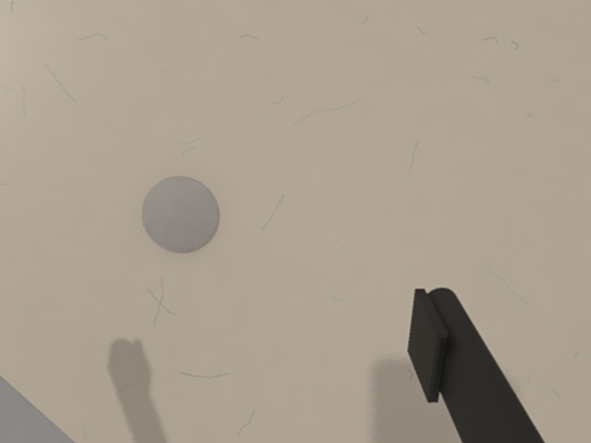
- Which one is closer up, the spot at pixel (99, 400) or the spot at pixel (555, 261)?
- the spot at pixel (99, 400)
- What distance is the coin at (180, 214) from the camera at? Use mm.
- 188 mm
- Tell me if the spot at pixel (99, 220) is nearer to the camera than 400 mm. (yes/no)
- yes
- the depth at the spot at pixel (529, 368)? Use mm.
- 224 mm
- Find which of the spot at pixel (512, 316) and the spot at pixel (31, 425) lies farther from the camera.
- the spot at pixel (512, 316)
- Camera distance of the spot at pixel (407, 167)? Use mm.
- 210 mm
